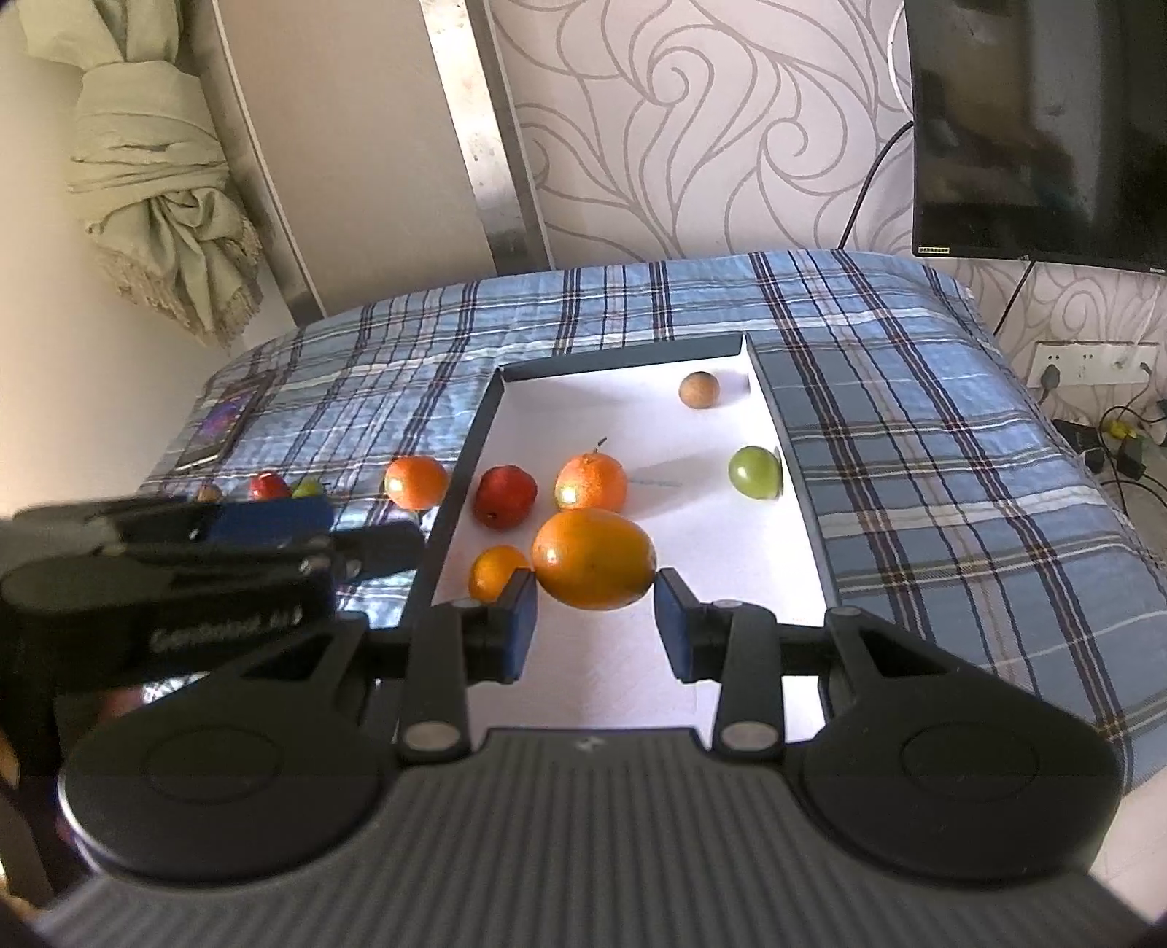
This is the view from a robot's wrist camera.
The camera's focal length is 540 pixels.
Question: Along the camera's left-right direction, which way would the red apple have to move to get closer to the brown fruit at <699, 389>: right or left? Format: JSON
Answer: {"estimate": "right"}

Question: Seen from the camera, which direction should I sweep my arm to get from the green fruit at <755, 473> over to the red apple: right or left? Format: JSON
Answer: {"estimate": "left"}

